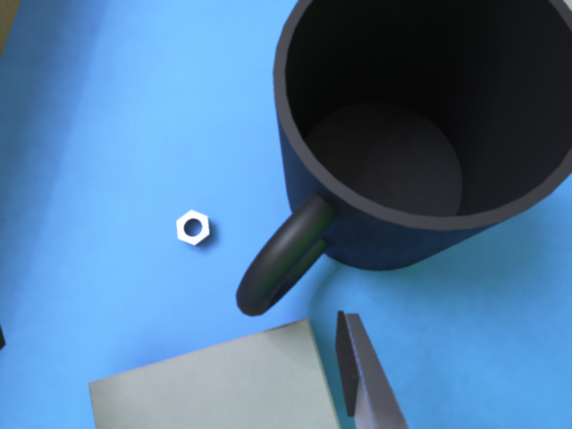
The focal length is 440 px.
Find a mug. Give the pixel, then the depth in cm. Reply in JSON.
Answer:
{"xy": [411, 130], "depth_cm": 19.2}

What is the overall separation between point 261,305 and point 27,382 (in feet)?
0.402

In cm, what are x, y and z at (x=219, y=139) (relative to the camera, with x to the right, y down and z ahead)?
(-3.0, -3.4, 19.9)

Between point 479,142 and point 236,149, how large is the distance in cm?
10.1

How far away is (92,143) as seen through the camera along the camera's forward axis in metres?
0.201

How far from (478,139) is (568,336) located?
8.7 centimetres

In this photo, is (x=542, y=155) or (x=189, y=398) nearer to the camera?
(x=542, y=155)

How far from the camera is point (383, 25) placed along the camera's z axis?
144 millimetres

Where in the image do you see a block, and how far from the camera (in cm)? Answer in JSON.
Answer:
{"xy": [224, 387], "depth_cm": 14.0}

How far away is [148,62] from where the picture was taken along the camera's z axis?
0.210 m

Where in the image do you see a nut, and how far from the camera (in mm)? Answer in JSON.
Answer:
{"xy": [189, 220], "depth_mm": 186}

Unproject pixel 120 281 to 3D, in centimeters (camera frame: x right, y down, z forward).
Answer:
(-7.0, 2.9, 18.6)

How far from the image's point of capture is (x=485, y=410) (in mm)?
169

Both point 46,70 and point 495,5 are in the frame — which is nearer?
point 495,5

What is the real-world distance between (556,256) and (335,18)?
133mm

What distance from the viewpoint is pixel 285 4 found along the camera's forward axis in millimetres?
214

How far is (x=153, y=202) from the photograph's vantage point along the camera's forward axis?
0.193 meters

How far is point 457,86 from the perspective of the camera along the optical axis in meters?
0.162

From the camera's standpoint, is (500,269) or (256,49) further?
(256,49)

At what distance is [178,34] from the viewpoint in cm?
21.3
